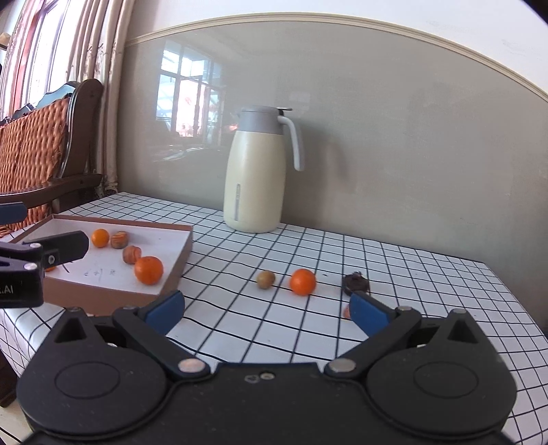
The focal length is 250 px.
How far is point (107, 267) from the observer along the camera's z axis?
1.176 feet

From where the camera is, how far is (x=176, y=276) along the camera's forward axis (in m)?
0.342

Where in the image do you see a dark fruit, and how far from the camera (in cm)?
[356,283], 36.8 cm

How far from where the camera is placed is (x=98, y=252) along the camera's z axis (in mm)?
395

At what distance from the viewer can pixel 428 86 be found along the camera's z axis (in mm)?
468

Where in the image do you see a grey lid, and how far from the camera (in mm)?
(260, 121), 493 mm

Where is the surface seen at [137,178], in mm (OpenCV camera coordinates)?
(-451, -189, 792)

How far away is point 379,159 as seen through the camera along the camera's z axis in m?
0.570

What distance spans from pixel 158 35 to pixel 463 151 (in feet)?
3.232

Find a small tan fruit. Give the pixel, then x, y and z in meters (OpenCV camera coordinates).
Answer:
(265, 279), at (-0.003, 0.067, 0.367)

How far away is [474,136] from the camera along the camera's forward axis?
46.6cm

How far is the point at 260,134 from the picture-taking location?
500 mm

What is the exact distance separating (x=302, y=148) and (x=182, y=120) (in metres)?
0.402

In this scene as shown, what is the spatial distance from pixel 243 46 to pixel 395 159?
504 mm

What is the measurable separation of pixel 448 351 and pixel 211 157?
0.717 metres

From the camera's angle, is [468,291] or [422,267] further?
[422,267]

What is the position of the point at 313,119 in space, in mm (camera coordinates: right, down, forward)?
(113, -280, 586)

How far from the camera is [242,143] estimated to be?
51.7 centimetres

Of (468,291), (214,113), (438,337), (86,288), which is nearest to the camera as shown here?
(438,337)

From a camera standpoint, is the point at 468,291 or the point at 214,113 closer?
the point at 468,291
